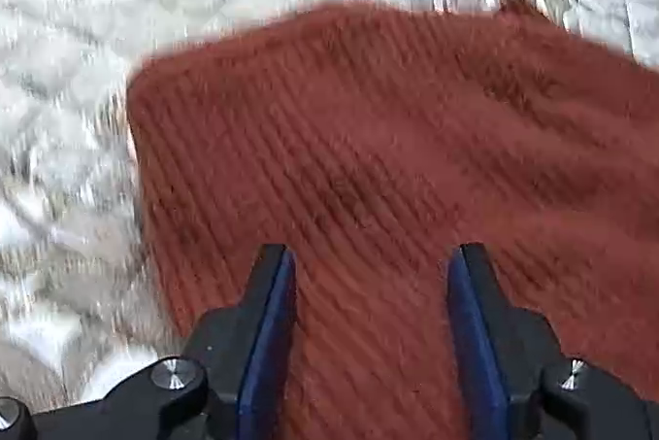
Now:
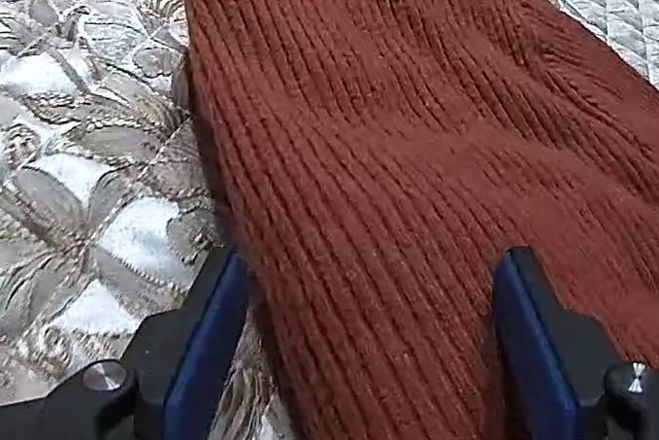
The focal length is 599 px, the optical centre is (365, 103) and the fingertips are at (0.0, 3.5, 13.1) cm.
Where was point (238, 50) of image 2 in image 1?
[185, 169]
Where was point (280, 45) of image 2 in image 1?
[227, 154]
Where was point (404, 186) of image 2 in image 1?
[391, 303]
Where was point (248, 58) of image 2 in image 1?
[198, 177]
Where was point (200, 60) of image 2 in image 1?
[150, 186]
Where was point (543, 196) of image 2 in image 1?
[561, 284]
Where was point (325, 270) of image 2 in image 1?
[306, 425]
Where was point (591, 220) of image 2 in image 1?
[624, 300]
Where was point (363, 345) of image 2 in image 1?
out of view
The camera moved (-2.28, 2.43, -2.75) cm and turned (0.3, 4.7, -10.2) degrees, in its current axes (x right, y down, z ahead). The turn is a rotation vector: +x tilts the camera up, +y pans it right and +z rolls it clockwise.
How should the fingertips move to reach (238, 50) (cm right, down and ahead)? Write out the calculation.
Same point in image 1: (185, 169)
Lens distortion: small
Without the rotation = (185, 169) rotated by (-0.3, -4.7, 10.2) degrees = (121, 136)
Parallax in x = 121 − 238 = -117 px
Pixels from centre = 121 − 365 = -244 px
Depth = (focal length × move right − pixels from centre × move ahead) ÷ parallax = (599 × (-2.28) − (-244) × (-2.75)) ÷ (-117) = (-1365.72 − 671) ÷ (-117) = -2036.72 ÷ (-117) = 17.4 cm
Right of the camera = (x − centre x) × depth ÷ focal length = (238 − 365) × 17.4 ÷ 599 = -3.7 cm
Down from the camera = (y − centre y) × depth ÷ focal length = (50 − 103) × 17.4 ÷ 599 = -1.5 cm
From the fingertips = (right, down, depth) − fingertips = (-3.7, -1.5, 17.4) − (0.0, 3.5, 13.1) = (-3.7, -5.0, 4.3) cm
Would the fingertips close on that exact spot? no
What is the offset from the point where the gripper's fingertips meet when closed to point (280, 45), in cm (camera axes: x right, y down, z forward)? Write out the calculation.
Same point in image 1: (227, 154)
Lens distortion: small
Without the rotation = (227, 154) rotated by (-0.3, -4.7, 10.2) degrees = (167, 128)
Parallax in x = 167 − 280 = -113 px
Pixels from centre = 167 − 365 = -198 px
Depth = (focal length × move right − pixels from centre × move ahead) ÷ parallax = (599 × (-2.28) − (-198) × (-2.75)) ÷ (-113) = (-1365.72 − 544.5) ÷ (-113) = -1910.22 ÷ (-113) = 16.9 cm
Right of the camera = (x − centre x) × depth ÷ focal length = (280 − 365) × 16.9 ÷ 599 = -2.4 cm
Down from the camera = (y − centre y) × depth ÷ focal length = (45 − 103) × 16.9 ÷ 599 = -1.6 cm
From the fingertips = (right, down, depth) − fingertips = (-2.4, -1.6, 16.9) − (0.0, 3.5, 13.1) = (-2.4, -5.1, 3.8) cm
Would the fingertips close on that exact spot? no
